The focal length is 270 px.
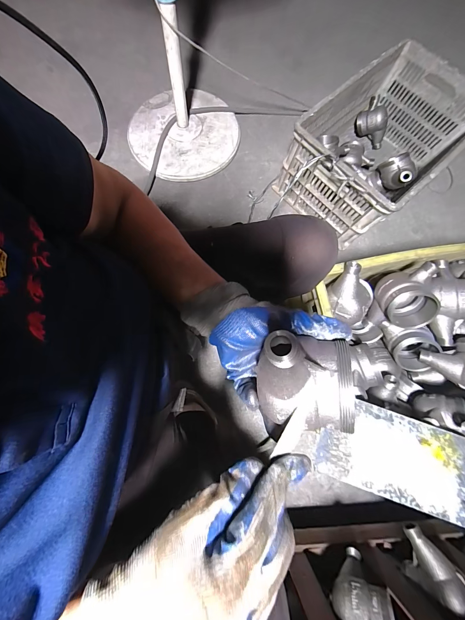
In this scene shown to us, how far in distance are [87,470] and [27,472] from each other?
0.119ft

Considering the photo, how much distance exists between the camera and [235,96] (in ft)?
2.990

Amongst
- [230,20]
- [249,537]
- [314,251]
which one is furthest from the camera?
[230,20]

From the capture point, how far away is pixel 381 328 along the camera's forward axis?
0.591 meters

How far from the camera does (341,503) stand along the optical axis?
0.774m

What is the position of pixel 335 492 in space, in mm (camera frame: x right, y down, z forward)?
(250, 434, 782)

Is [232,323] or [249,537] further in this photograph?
[232,323]

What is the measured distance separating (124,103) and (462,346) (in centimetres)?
121.3

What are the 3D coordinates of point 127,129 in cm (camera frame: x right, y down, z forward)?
(-37.0, -64.1, 83.0)

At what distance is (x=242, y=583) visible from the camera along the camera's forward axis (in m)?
0.187

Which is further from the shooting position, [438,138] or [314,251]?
[438,138]

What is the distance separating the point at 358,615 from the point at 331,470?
0.626 feet

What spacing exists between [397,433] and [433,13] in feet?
4.980

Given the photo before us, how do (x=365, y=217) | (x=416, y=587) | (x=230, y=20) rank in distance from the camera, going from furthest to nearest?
1. (x=230, y=20)
2. (x=365, y=217)
3. (x=416, y=587)

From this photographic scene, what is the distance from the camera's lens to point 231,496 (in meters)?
0.226

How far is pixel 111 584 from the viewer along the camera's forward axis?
0.211 m

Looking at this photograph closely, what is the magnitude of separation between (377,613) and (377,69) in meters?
1.096

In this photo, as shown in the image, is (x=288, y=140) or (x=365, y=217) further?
(x=288, y=140)

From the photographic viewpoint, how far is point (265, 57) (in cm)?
94.1

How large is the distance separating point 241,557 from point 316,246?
0.319 meters

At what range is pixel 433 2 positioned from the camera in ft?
3.041

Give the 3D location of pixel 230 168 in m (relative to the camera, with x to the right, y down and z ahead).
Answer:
(-0.009, -0.493, 0.852)

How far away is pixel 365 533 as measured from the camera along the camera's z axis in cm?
64.6
